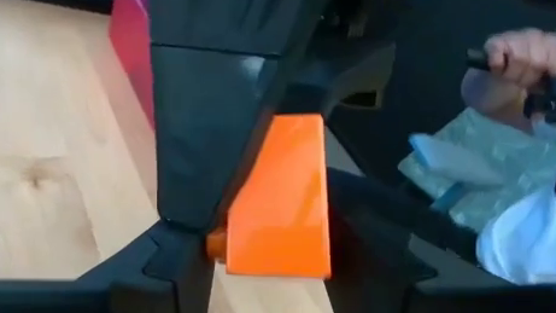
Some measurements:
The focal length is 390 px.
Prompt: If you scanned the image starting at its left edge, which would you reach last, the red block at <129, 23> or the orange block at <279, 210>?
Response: the orange block

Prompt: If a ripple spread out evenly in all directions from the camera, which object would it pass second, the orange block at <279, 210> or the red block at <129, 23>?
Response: the red block

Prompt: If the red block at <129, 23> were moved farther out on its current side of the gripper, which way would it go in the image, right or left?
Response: left

